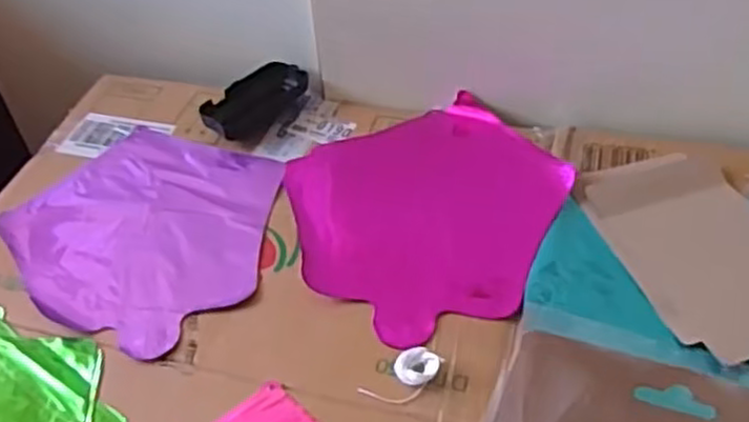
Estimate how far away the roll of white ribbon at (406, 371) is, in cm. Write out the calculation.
Endpoints: (357, 391), (444, 359)
Real size ≈ 6.1 cm
Size in the image = √((444 − 357)² + (391 − 359)²) = 93 px
Focal length ≈ 780 px
Distance = focal length × real size / size in the image = 780 × 6.1 / 93 = 51.2 cm
